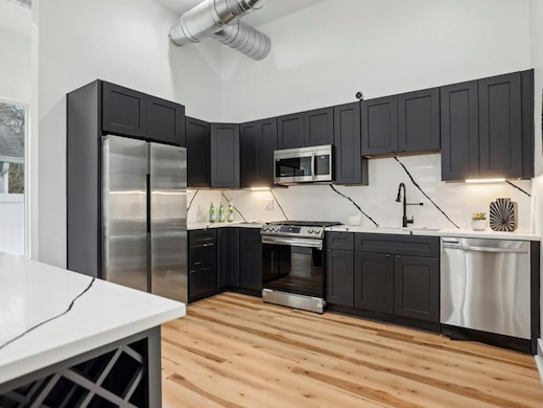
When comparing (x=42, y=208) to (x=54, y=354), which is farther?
(x=42, y=208)

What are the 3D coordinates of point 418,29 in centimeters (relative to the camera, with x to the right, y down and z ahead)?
(162, -193, 391)

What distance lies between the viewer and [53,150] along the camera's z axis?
325cm

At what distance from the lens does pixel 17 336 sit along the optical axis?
0.69 m

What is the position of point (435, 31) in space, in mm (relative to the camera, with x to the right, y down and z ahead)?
(1762, -1849, 3804)

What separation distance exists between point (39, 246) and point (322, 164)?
306 cm

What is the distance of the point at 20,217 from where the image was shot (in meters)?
4.26

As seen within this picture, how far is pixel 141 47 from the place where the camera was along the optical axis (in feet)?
13.4

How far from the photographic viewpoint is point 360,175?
12.7 feet

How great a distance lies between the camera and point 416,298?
10.9ft

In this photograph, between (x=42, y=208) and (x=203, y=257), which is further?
(x=203, y=257)

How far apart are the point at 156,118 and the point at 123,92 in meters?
0.41

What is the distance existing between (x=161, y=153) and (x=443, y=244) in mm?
2829

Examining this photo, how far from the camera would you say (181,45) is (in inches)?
179

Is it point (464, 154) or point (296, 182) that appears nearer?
point (464, 154)

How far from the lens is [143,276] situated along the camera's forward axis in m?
3.33

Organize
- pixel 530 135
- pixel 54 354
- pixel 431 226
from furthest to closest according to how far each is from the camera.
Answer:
pixel 431 226, pixel 530 135, pixel 54 354

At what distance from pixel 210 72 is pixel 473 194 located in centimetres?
385

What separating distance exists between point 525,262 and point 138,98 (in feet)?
12.2

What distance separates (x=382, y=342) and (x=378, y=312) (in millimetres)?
535

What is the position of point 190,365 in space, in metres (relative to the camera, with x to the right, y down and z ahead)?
(-0.60, 1.20, 2.53)

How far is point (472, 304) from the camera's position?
3046 mm

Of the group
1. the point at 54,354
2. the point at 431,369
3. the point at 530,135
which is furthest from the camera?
the point at 530,135
